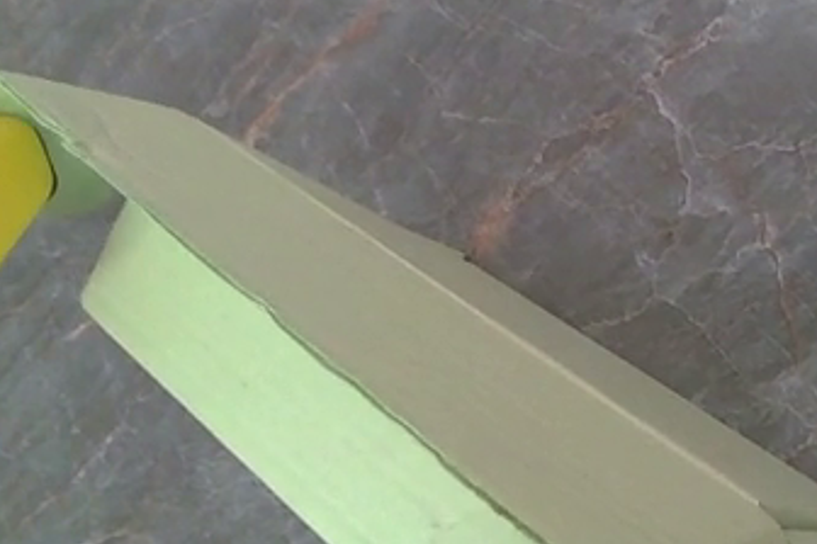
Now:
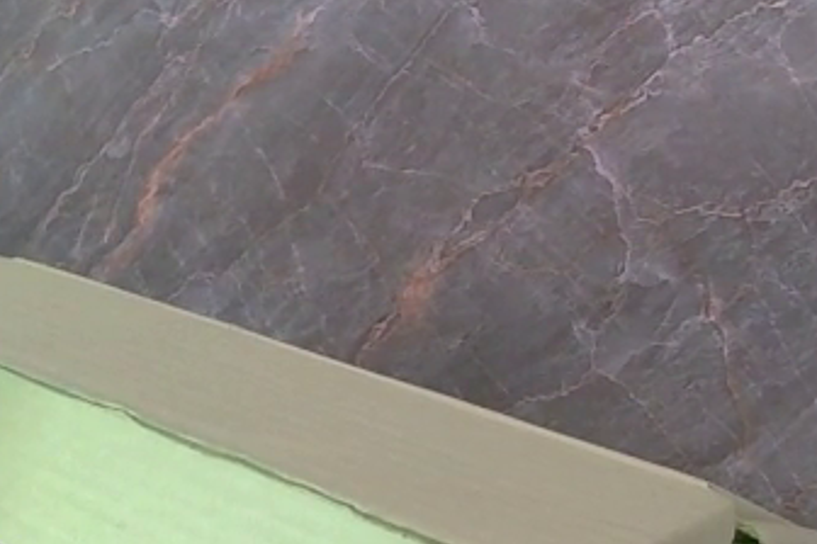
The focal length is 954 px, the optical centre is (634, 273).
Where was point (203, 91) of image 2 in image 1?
[295, 53]
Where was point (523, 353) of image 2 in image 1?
[590, 282]
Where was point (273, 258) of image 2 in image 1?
[359, 203]
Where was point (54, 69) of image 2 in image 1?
[161, 39]
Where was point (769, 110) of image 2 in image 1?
out of view
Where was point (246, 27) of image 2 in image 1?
out of view
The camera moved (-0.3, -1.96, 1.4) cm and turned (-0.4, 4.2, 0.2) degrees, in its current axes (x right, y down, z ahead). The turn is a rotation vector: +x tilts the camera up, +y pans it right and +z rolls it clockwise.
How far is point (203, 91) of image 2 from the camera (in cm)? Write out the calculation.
Same point in image 1: (295, 53)
Lens distortion: small
Corrected for the turn = (295, 53) rotated by (0.4, -4.2, -0.2) degrees = (213, 41)
Shift in y = 41 - 91 = -50 px
Pixels from centre = 41 - 273 = -232 px
Depth = (focal length · move down - pixels from centre · move ahead) / shift = (954 · (-1.96) - (-232) · 1.4) / (-50) = (-1869.84 - (-324.8)) / (-50) = -1545.04 / (-50) = 30.9 cm
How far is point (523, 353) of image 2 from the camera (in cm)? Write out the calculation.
Same point in image 1: (590, 282)
Lens distortion: small
Corrected for the turn = (590, 282) rotated by (0.4, -4.2, -0.2) degrees = (520, 276)
Shift in y = 276 - 353 = -77 px
Pixels from centre = 276 - 273 = 3 px
Depth = (focal length · move down - pixels from centre · move ahead) / shift = (954 · (-1.96) - 3 · 1.4) / (-77) = (-1869.84 - 4.2) / (-77) = -1874.04 / (-77) = 24.3 cm
